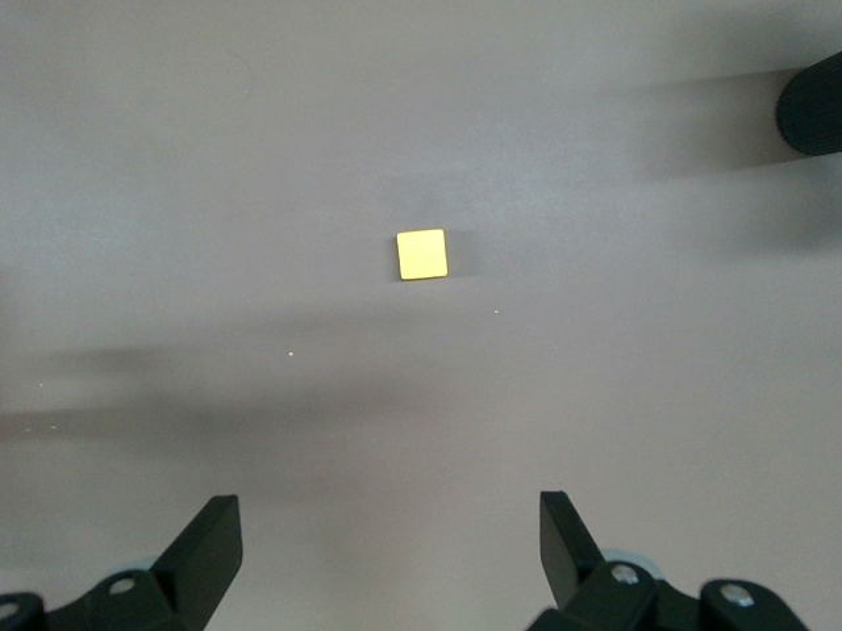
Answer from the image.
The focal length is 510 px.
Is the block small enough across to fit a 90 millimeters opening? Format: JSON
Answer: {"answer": true}
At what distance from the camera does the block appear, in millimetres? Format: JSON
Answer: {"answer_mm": 540}
